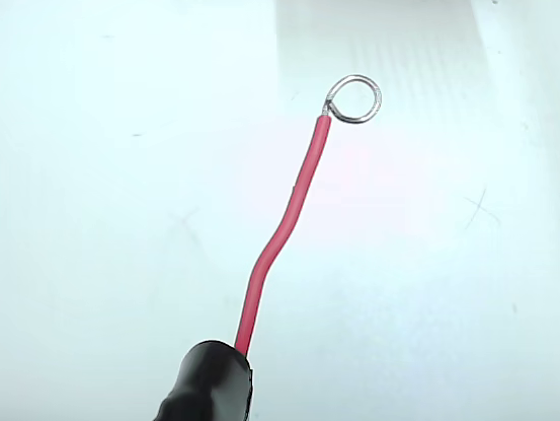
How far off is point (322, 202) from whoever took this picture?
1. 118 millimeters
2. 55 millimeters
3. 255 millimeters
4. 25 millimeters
3
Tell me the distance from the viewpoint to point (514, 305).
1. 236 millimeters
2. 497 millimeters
1
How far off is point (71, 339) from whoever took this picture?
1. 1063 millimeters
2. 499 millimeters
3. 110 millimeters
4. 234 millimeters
4
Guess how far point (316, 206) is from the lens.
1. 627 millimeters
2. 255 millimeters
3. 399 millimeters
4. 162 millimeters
2
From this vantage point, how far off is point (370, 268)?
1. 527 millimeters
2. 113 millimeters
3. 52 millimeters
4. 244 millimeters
4
